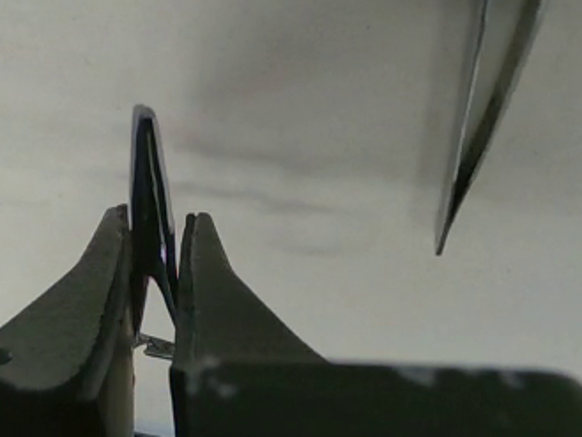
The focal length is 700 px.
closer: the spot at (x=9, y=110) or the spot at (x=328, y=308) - The spot at (x=9, y=110).
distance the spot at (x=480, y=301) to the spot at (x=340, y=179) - 67 mm.
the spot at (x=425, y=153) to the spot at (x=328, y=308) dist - 85 mm.
